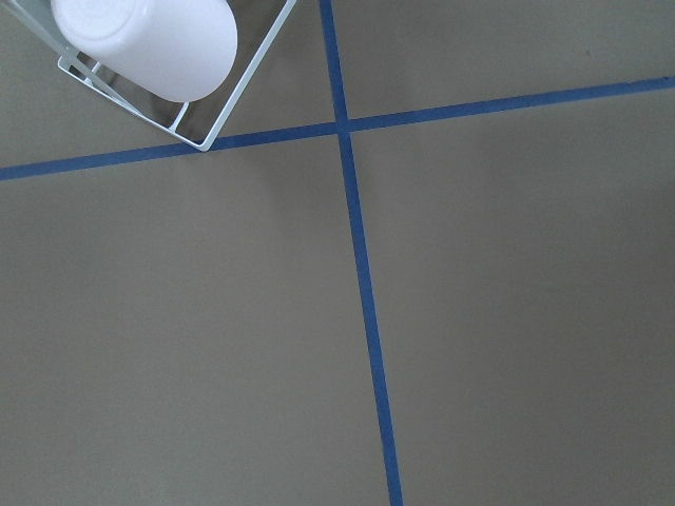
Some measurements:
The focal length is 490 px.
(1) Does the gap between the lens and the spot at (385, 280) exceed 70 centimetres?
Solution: No
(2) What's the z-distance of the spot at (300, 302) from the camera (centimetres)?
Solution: 38.7 centimetres
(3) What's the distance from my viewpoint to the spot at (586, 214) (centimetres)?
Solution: 39.1 centimetres
